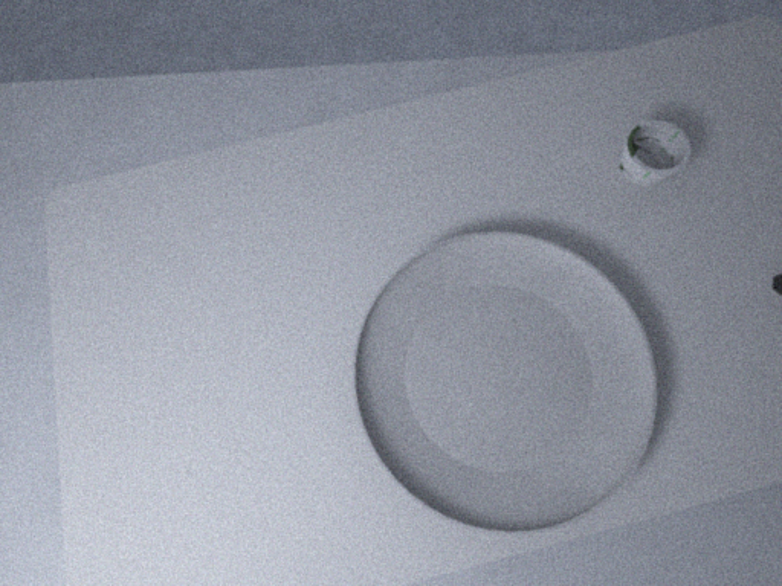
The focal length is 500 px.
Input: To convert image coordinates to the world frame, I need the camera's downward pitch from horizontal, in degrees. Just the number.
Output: 73
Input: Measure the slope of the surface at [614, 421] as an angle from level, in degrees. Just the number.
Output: 18
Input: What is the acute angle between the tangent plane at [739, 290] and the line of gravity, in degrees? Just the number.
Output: 90
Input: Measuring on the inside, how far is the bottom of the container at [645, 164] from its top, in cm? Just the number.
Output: 1.9
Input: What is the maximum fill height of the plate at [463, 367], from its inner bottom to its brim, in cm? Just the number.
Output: 1.7
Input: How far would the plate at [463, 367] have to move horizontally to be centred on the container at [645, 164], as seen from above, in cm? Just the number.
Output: 20.9
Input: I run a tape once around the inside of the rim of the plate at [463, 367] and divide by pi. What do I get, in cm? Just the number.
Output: 19.8
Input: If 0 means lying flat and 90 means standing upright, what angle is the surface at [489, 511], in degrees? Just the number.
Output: 25
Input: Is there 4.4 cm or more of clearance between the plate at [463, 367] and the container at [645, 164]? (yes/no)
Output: Yes
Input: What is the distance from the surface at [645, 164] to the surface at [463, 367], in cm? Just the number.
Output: 21.6
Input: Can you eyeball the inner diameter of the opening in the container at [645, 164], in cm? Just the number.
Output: 3.9
